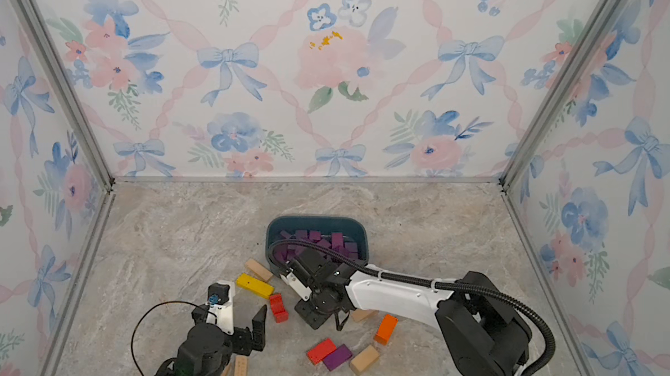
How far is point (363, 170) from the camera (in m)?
1.246
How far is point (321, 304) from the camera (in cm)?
79.6
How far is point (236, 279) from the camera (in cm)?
101.9
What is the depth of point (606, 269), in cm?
89.4
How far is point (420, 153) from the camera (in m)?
1.207
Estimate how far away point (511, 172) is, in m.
1.223
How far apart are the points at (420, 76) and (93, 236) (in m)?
0.953
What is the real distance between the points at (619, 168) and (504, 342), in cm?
58.6
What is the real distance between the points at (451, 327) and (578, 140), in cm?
74.7
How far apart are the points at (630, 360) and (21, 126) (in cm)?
132.7
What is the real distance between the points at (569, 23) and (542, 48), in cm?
6.6
